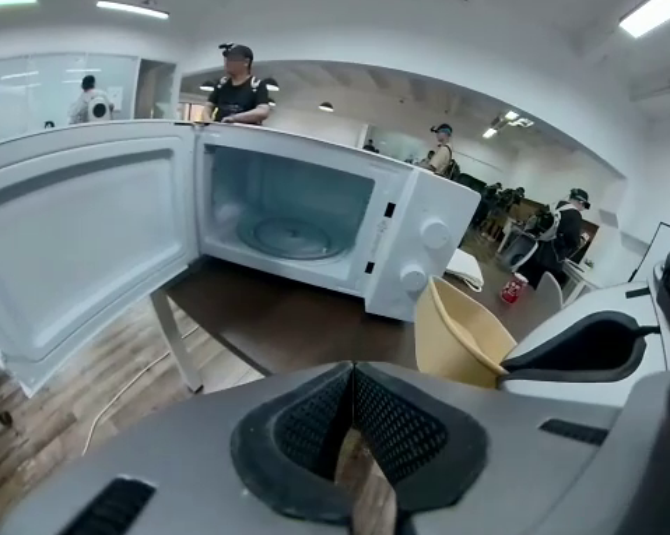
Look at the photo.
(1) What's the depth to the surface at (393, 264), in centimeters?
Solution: I'd estimate 30.0 cm.
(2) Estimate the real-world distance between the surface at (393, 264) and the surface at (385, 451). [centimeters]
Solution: Just about 25.2 cm.
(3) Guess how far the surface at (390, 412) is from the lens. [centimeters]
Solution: About 7.1 cm from the camera.
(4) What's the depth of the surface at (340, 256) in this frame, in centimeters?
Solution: 42.5 cm from the camera.
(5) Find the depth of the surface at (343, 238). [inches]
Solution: Estimated at 19.8 in.
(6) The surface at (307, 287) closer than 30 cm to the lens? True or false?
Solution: False
